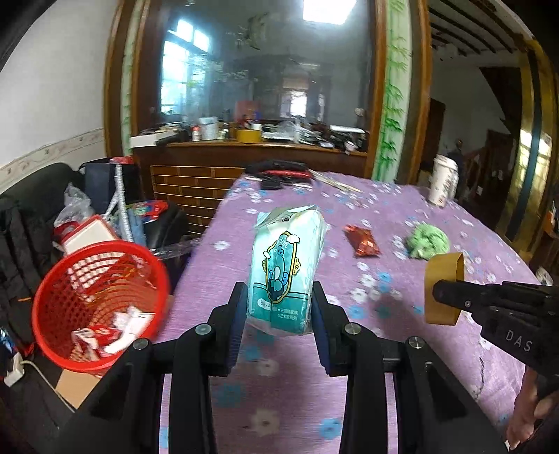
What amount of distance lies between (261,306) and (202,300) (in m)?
0.159

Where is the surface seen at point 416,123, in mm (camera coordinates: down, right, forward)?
(-546, 689, 804)

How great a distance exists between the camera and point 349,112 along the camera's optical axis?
924 mm

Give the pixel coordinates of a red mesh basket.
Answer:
(98,300)

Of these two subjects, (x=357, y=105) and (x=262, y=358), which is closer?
(x=262, y=358)

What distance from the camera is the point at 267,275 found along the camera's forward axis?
0.116 meters

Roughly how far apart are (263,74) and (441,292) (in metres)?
1.118

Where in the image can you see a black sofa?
(31, 217)

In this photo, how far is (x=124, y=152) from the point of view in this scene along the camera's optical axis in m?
1.071

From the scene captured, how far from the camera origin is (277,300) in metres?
0.107

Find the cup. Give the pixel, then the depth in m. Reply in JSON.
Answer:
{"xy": [434, 271], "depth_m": 0.149}

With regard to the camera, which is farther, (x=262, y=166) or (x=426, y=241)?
(x=262, y=166)

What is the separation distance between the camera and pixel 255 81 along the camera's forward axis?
0.871m

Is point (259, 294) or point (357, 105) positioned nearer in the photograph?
point (259, 294)

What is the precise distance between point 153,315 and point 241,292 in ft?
0.449

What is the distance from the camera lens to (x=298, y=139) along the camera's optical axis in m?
0.890

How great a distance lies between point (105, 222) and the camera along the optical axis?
0.635 m

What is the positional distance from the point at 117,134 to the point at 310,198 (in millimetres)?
1280

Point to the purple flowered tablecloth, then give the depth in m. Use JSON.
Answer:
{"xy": [314, 390], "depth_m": 0.157}

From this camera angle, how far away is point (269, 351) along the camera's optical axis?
0.632 ft

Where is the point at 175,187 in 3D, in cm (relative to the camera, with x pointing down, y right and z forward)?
(-23.3, -53.4, 100.6)
